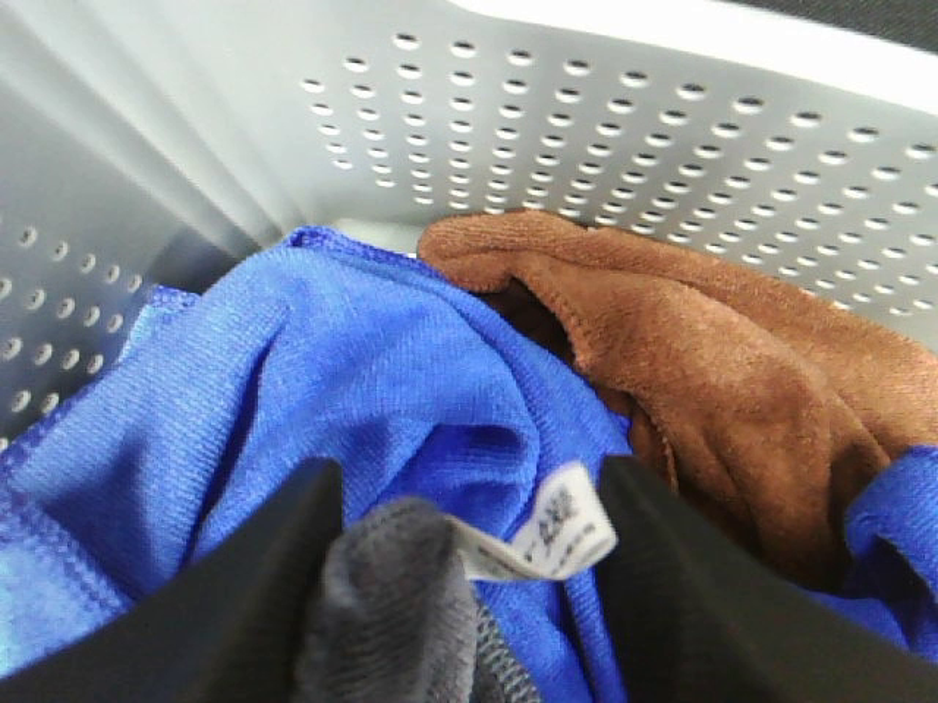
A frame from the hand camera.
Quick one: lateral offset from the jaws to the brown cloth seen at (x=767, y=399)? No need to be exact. right 8 centimetres
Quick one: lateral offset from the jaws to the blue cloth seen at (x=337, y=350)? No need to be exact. left 3 centimetres
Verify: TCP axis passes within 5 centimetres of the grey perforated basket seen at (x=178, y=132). no
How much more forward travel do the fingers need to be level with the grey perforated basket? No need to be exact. about 6 centimetres
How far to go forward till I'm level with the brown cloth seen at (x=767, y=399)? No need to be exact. about 7 centimetres
